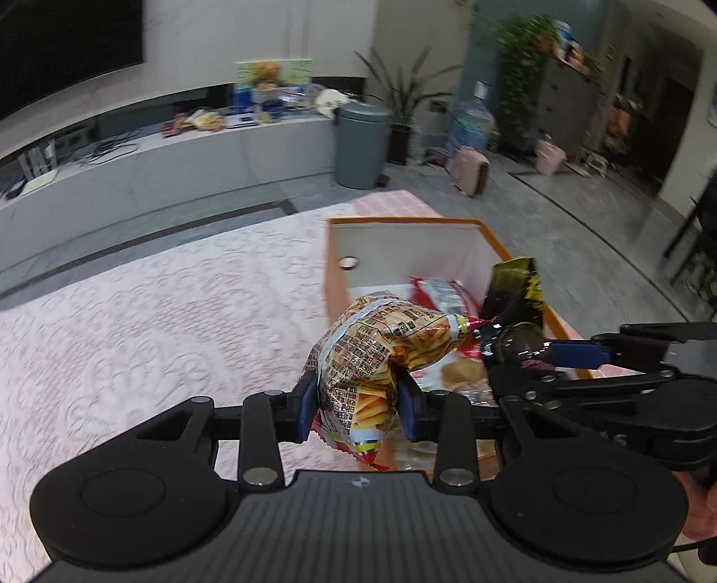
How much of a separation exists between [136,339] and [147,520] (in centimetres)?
40.4

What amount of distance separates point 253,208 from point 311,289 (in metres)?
1.08

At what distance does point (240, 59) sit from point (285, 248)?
4.419 feet

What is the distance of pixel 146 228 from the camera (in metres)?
1.22

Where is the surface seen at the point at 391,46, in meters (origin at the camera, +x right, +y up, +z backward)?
(0.181, 1.437, -1.507)

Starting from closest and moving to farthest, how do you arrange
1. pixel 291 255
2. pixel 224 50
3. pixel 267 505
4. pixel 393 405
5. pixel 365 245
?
pixel 267 505 → pixel 393 405 → pixel 365 245 → pixel 291 255 → pixel 224 50

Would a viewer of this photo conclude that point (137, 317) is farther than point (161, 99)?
No

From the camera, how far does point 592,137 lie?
9.186ft

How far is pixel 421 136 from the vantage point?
6.620 feet

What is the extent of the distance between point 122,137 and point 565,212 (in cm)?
248.3

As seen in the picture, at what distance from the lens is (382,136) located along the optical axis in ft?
4.61

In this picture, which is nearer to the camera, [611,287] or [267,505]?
[267,505]

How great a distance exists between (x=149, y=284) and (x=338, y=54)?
163.7cm

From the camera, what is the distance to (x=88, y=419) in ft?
0.88

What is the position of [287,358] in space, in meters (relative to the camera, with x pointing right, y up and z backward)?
(-0.083, -0.068, -0.371)

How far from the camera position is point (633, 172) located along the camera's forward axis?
10.465ft

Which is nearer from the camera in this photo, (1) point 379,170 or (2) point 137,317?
(2) point 137,317

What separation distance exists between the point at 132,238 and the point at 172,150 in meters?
0.41

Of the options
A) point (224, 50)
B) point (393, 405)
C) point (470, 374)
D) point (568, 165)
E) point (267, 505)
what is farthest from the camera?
point (568, 165)

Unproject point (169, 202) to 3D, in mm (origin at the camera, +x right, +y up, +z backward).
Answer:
(-868, 439, -1303)

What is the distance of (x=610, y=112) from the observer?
2.87 meters

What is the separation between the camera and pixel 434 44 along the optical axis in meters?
1.59

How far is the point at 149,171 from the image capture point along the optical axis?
3.789 feet
